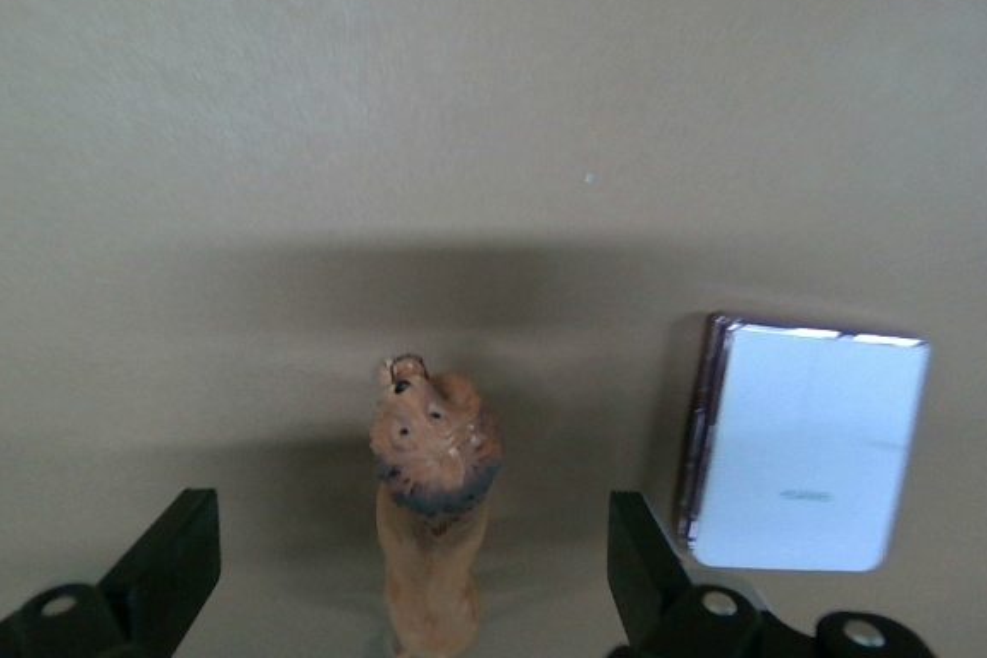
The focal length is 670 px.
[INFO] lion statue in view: Yes.
